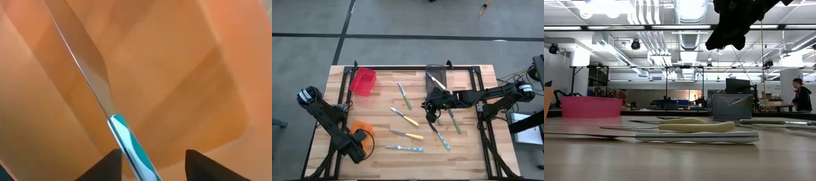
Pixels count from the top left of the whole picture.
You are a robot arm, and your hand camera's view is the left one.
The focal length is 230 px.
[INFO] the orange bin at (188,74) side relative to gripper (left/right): right
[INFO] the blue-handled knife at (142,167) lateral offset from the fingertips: left by 6 mm
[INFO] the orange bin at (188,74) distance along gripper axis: 54 mm
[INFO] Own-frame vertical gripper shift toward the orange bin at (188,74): up
